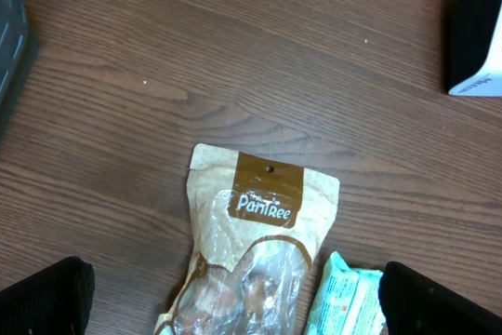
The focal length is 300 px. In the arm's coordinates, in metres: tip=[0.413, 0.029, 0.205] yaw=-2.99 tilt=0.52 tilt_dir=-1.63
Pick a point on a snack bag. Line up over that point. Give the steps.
Snack bag: at (266, 214)
Spot straight below the gripper: (208, 215)
Offset right in the picture ≈ 0.055 m
Offset up in the picture ≈ 0.000 m
Picture right, in the arm's axes = (cos(yaw), sin(yaw)) = (cos(-2.99), sin(-2.99)) = (-0.989, -0.151)
Picture up, in the arm's axes = (-sin(yaw), cos(yaw)) = (0.151, -0.989)
Move = offset right * picture right + offset up * picture up = 0.055 * (-0.989, -0.151) + 0.000 * (0.151, -0.989) = (-0.054, -0.008) m
Goal = tip + move = (0.413, 0.029) + (-0.054, -0.008) = (0.359, 0.021) m
Length of the move = sqrt((-0.054)^2 + (-0.008)^2) = 0.055 m
Lined up before moving (within 0.02 m)? 0.055 >= 0.02, so no
